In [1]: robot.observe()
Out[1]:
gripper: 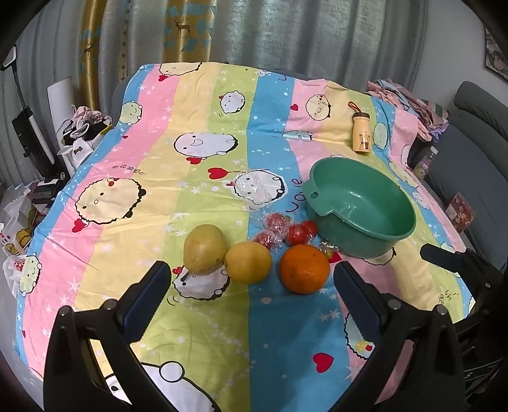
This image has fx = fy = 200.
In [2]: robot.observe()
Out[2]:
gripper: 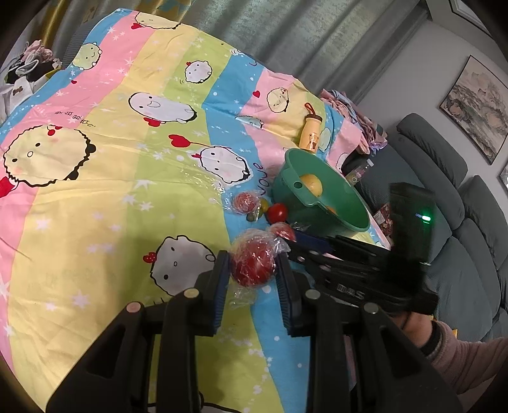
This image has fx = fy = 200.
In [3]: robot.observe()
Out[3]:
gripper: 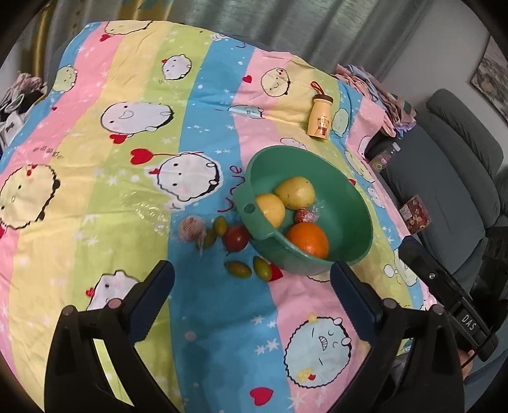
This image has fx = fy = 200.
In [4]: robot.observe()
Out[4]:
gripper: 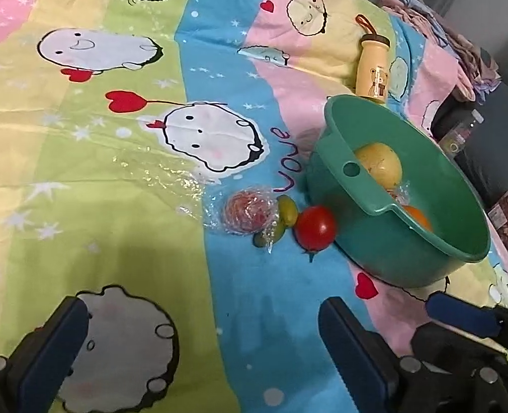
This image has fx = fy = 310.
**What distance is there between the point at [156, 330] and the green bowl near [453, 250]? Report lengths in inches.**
7.8

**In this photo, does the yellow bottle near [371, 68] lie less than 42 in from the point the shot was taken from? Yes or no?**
Yes.

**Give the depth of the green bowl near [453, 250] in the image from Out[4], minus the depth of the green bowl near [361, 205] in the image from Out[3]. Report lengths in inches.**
-4.2

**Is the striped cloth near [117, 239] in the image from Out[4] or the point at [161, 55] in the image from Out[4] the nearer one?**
striped cloth near [117, 239] in the image from Out[4]

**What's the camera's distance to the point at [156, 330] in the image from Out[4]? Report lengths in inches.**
5.8

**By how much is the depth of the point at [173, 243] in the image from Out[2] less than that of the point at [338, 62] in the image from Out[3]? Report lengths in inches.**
26.6

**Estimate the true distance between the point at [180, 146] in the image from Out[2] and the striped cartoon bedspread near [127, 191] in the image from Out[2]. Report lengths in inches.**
5.5

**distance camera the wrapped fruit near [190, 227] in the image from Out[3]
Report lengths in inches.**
8.2

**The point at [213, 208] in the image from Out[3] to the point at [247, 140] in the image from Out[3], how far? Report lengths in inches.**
7.5

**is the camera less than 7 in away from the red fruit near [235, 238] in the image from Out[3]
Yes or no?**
No.

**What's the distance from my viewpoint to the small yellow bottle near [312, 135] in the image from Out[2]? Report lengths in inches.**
24.8

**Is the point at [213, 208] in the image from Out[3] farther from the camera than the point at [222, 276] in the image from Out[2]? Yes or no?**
Yes.

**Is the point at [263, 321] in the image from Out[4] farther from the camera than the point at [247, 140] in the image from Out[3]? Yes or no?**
No.

